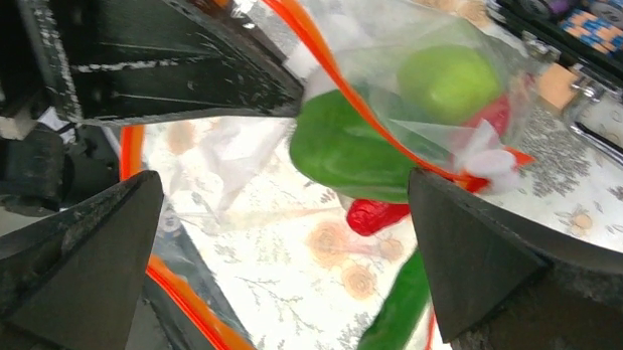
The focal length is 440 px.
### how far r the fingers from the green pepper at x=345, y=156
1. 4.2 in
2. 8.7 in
1

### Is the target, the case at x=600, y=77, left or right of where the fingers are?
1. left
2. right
2

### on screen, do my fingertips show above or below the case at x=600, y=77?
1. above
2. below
2

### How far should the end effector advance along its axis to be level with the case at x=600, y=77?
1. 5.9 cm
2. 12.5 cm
2

